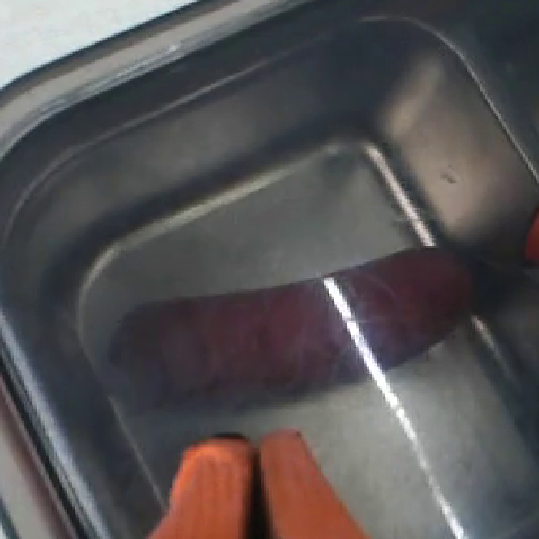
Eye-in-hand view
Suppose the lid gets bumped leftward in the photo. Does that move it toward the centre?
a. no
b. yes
a. no
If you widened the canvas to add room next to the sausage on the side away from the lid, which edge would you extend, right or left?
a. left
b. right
b. right
